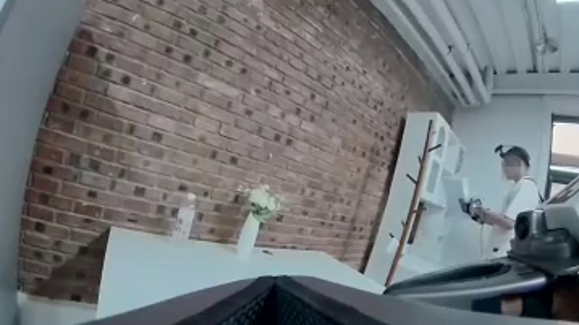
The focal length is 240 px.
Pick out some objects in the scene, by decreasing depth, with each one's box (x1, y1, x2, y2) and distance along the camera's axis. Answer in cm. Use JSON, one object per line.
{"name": "wooden coat rack", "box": [385, 120, 442, 288], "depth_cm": 133.4}
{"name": "white flower vase", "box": [236, 213, 260, 259], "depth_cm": 103.1}
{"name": "clear plastic bottle", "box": [171, 192, 196, 241], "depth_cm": 89.7}

